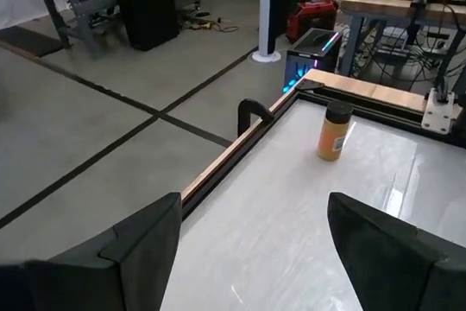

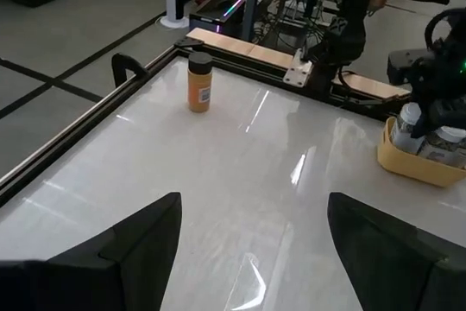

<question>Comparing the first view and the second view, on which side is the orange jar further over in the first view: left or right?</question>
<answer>right</answer>
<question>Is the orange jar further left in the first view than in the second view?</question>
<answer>no</answer>
